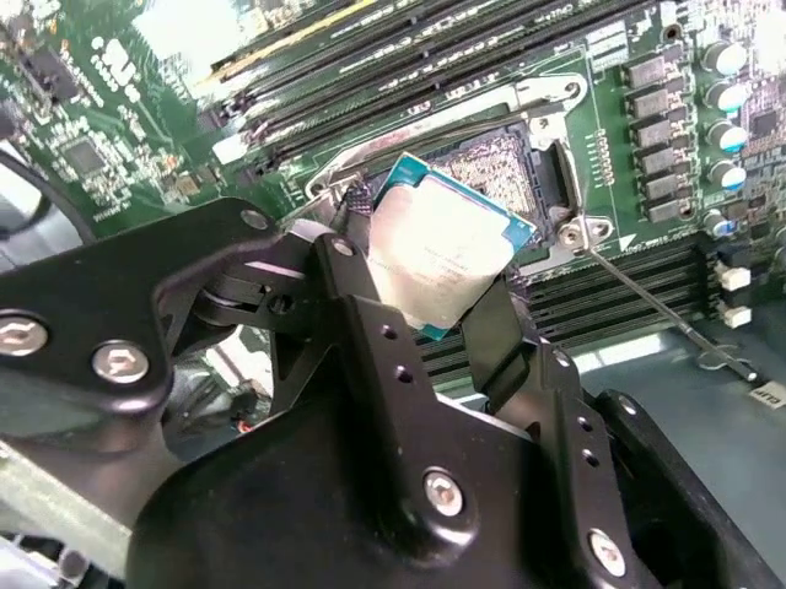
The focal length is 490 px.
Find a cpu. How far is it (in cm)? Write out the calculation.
Position in the image: (445, 246)
Endpoints: (371, 217), (489, 285)
Size in pixels = √((489 − 371)² + (285 − 217)²) = 136 px
Physical size ≈ 4.1 cm
Distance = focal length × physical size / size in pixels = 490 × 4.1 / 136 = 14.8 cm
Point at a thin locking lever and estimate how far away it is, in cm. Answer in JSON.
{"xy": [660, 306], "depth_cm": 19.9}
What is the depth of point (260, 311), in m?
0.10
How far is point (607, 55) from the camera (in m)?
0.15
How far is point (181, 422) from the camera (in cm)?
27.3
